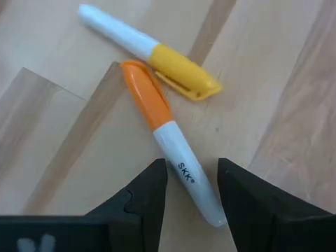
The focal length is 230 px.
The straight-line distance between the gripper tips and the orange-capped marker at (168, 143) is 2.2 cm.
